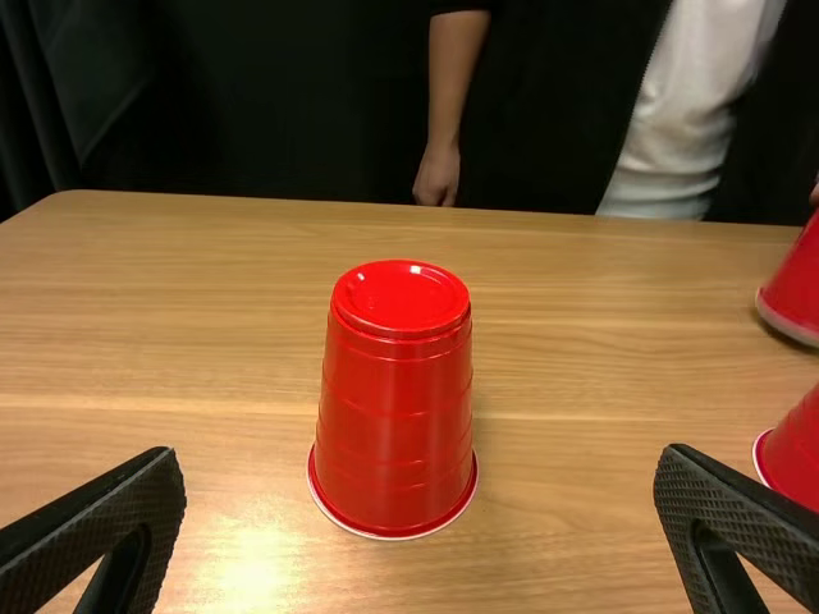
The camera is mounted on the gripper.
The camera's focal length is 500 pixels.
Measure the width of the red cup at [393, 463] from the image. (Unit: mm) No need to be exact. 69 millimetres
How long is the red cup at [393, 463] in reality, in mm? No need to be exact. 137 millimetres
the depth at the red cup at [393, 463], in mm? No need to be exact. 227 millimetres
